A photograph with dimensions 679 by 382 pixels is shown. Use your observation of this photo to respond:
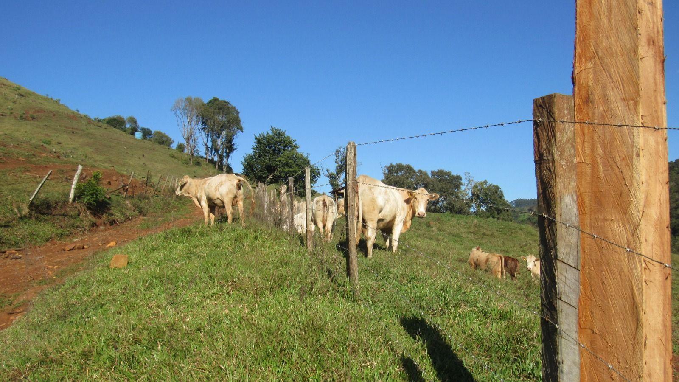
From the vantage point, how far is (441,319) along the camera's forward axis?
445 cm

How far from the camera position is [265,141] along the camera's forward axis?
4647 centimetres

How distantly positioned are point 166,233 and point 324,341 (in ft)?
23.8

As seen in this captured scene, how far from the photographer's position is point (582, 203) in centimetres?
176

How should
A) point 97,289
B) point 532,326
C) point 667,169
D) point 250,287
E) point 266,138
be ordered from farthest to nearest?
1. point 266,138
2. point 97,289
3. point 250,287
4. point 532,326
5. point 667,169

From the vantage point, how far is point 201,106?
5506 cm

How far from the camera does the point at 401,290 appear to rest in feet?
18.0

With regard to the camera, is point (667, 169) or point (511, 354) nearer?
point (667, 169)

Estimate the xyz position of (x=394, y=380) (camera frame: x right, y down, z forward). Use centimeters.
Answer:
(42, 146, 312)

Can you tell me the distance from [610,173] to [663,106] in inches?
13.3

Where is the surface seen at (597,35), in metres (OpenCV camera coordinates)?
(1.11, -0.67, 1.73)

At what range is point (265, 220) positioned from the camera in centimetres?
1118

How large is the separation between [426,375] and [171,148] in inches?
2198

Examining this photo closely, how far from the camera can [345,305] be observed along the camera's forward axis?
4402 mm

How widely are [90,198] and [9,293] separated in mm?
8525

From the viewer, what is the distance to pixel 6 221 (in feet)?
41.4

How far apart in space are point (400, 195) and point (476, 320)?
20.5ft

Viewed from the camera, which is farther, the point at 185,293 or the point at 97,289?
the point at 97,289

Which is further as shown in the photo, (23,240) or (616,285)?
(23,240)

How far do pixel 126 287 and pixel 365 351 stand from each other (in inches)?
164

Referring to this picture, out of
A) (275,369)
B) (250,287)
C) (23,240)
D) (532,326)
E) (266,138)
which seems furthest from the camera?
(266,138)

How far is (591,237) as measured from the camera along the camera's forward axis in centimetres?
173

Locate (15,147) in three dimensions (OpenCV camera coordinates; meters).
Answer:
(-16.88, -2.29, 21.03)
